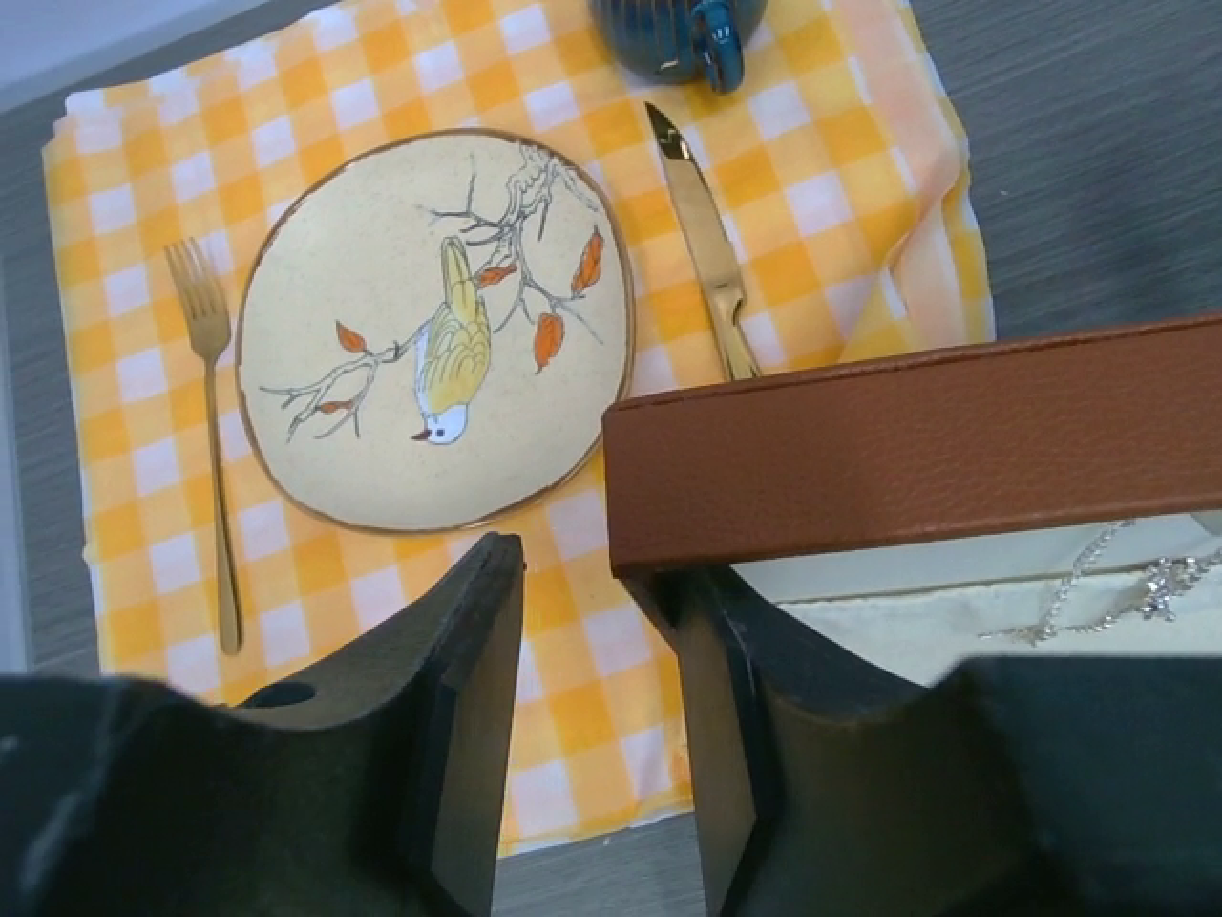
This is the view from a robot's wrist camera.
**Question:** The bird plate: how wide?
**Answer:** 19.3cm.

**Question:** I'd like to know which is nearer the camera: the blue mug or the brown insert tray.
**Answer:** The brown insert tray.

